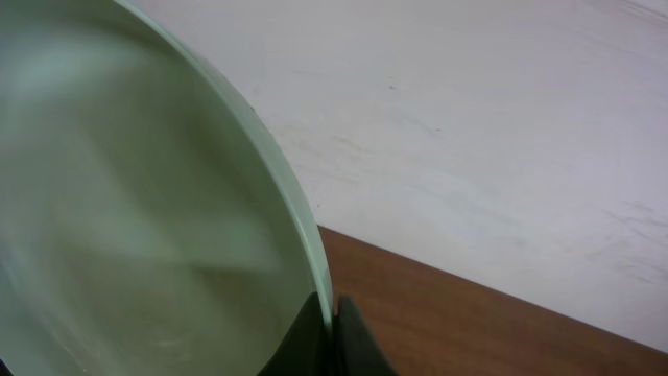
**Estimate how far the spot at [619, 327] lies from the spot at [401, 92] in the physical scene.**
19.4 in

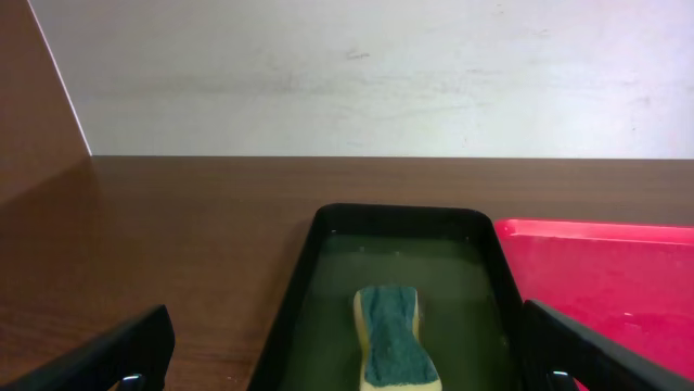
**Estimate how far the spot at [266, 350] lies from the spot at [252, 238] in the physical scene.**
8.0 in

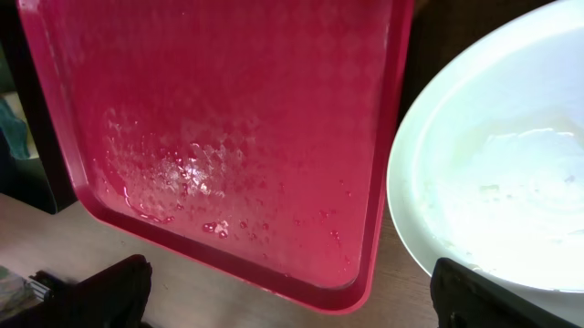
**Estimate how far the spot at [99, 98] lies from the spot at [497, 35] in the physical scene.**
15.0 in

